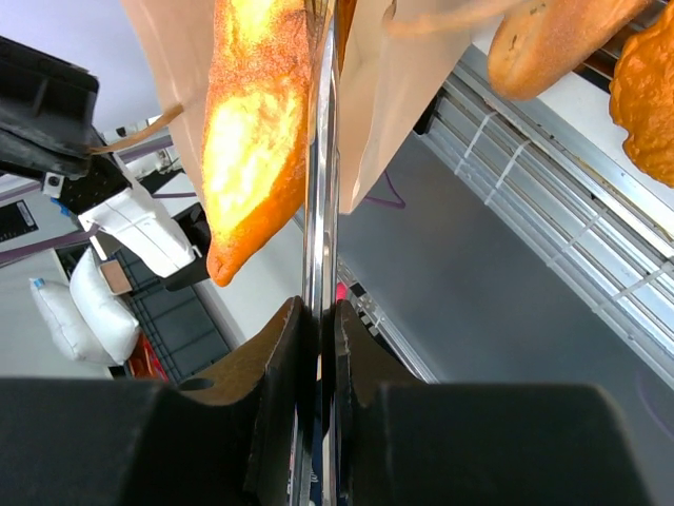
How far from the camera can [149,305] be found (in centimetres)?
232.7

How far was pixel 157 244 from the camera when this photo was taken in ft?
1.600

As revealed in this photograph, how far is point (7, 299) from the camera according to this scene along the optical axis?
258.7cm

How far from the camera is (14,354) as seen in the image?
2.411 metres

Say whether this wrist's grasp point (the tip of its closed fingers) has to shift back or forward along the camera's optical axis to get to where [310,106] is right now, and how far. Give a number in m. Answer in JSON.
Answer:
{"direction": "back", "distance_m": 0.022}

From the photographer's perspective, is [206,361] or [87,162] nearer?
[87,162]

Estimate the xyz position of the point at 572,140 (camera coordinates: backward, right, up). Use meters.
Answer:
(-0.382, 0.220, 0.111)

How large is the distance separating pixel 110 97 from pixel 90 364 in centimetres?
225.4

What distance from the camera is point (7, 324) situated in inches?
98.56

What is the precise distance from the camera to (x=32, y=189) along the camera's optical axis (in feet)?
2.216

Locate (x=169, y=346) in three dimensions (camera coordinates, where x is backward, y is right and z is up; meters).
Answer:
(-2.218, -0.909, -0.470)

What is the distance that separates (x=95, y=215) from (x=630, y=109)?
1.504ft

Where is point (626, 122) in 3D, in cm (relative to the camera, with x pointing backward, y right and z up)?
(-28.9, 20.5, 9.7)

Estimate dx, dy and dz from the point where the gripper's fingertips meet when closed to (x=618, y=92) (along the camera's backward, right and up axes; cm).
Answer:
(-13.6, 20.4, 13.4)

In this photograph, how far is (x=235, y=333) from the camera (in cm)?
233.6

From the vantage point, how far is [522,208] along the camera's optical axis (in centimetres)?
45.6

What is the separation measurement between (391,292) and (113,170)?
551mm

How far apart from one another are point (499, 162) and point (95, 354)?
2506 millimetres

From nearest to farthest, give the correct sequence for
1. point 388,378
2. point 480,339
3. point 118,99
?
point 388,378 → point 480,339 → point 118,99

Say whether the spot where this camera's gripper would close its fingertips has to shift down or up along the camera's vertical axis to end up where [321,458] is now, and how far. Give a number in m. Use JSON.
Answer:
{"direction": "down", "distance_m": 0.042}

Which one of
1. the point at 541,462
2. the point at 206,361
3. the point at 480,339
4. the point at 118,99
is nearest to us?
the point at 541,462

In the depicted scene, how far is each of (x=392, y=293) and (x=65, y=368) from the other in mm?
2412

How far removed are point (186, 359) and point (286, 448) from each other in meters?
2.289

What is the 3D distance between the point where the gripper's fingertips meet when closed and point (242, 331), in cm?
230.3

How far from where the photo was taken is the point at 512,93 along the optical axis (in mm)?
347

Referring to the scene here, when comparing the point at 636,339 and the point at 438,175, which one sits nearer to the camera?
the point at 636,339
